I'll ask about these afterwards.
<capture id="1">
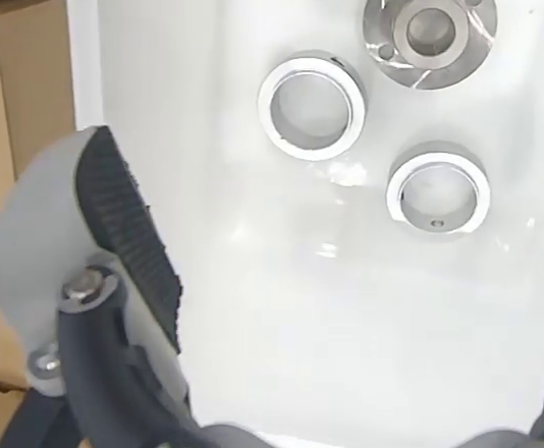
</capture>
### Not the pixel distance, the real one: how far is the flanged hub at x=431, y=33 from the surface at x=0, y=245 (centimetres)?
15.8 cm.

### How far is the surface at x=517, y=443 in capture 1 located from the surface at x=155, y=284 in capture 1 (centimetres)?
7.5 cm.

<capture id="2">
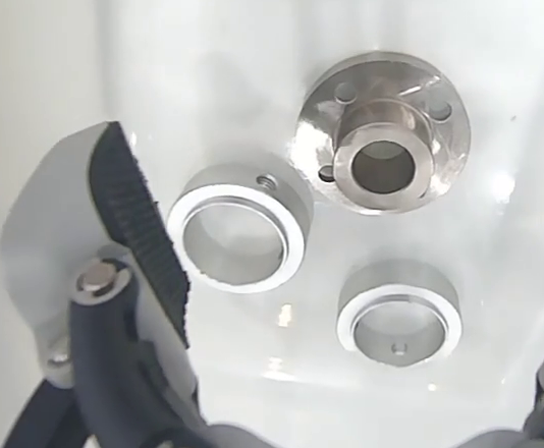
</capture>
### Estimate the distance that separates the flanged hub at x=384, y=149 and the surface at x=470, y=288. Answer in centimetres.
8.3 cm.

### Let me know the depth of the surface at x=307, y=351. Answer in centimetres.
22.8 cm.

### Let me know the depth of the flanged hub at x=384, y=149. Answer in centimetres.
14.1 cm.

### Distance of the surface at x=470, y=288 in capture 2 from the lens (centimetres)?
19.0 cm.

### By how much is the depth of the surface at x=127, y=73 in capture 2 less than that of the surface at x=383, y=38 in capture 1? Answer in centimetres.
2.8 cm.

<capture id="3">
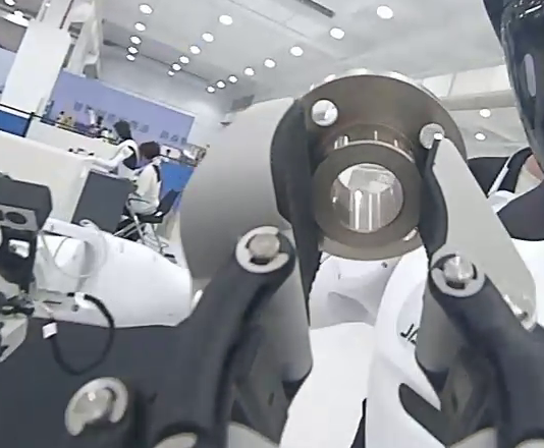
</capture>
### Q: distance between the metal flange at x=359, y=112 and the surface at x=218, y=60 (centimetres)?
882.2 cm.

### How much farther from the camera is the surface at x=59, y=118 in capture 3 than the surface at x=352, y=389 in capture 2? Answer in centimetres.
705.0 cm.

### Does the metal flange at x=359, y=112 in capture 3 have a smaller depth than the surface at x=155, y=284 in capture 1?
No.

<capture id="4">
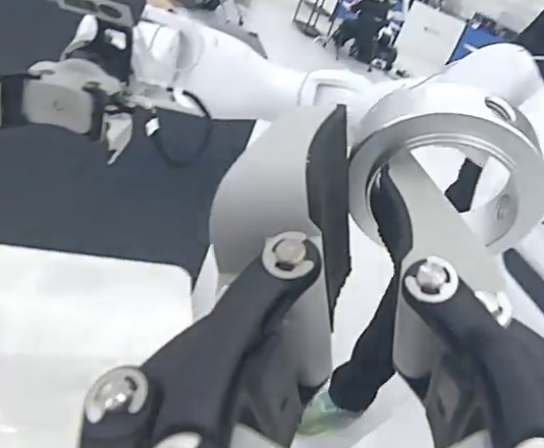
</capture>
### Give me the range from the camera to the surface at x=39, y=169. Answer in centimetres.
133.1 cm.

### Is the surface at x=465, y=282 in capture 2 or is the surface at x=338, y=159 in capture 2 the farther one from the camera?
The surface at x=465, y=282 in capture 2.

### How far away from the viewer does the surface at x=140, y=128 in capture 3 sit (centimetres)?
762.1 cm.

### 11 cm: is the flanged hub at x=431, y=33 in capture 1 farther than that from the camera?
Yes.

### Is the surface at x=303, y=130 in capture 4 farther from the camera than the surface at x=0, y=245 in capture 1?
Yes.

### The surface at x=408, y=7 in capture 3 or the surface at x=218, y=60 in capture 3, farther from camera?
The surface at x=218, y=60 in capture 3.

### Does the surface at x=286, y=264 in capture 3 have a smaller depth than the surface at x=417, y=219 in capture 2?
Yes.

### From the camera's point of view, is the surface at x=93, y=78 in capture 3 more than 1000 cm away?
No.

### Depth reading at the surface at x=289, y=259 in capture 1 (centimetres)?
27.7 cm.

